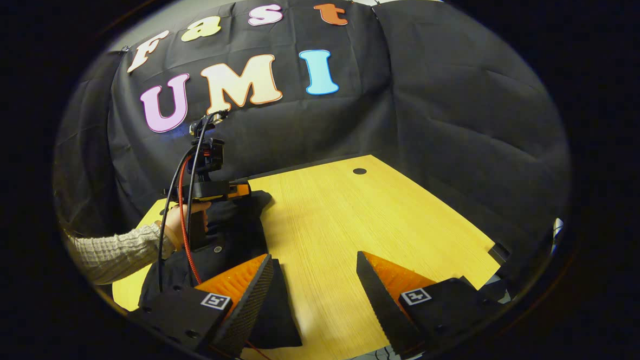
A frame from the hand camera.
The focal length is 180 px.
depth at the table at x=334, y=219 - 42 cm
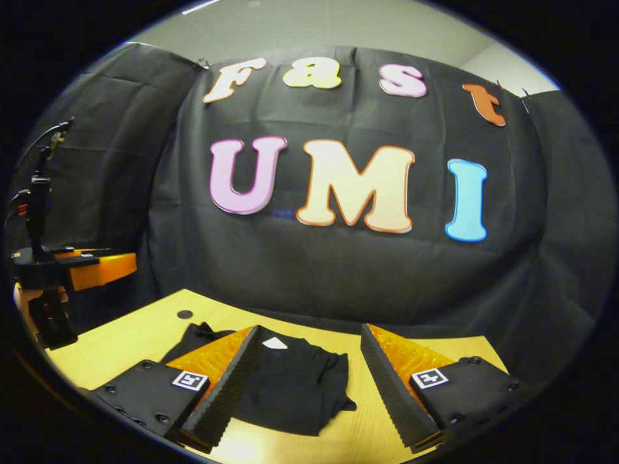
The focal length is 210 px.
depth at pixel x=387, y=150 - 60 cm
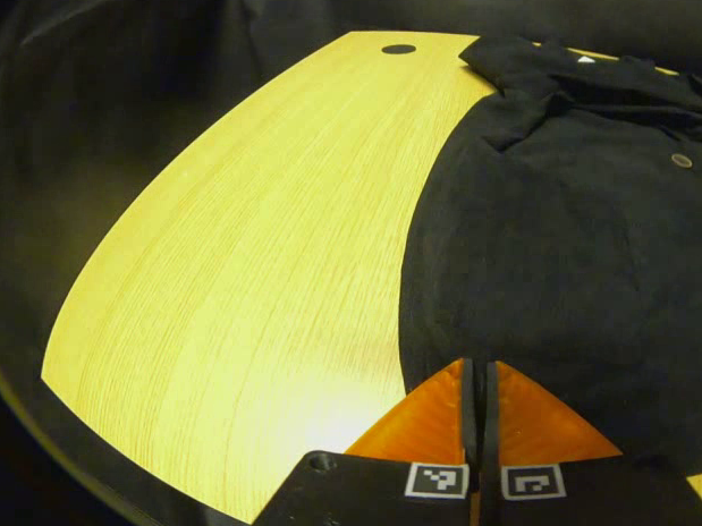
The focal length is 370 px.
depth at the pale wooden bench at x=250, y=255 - 22 cm
